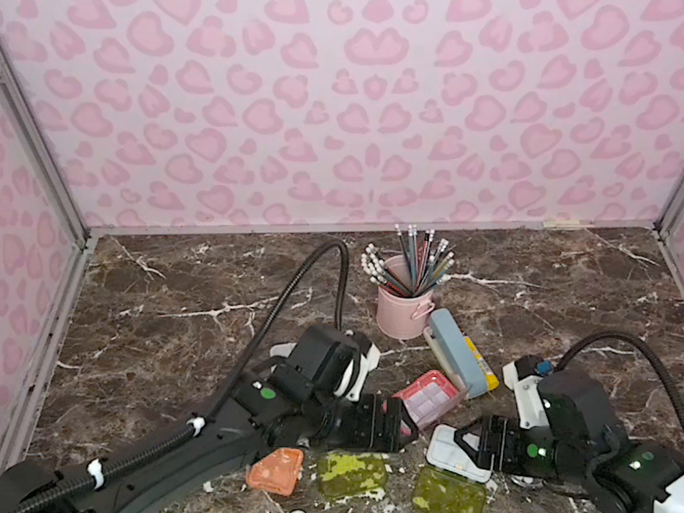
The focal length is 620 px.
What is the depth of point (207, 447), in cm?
53.4
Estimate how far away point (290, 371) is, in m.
0.66
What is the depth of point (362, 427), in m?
0.72
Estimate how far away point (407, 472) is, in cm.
91.5
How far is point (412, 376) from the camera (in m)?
1.02
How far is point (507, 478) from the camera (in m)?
0.91
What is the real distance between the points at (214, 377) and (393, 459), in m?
0.32
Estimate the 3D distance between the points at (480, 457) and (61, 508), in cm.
47.5
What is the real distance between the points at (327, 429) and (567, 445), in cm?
26.9
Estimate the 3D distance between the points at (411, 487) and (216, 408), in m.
0.44
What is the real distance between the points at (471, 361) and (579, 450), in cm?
31.5
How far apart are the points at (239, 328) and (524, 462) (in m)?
0.55
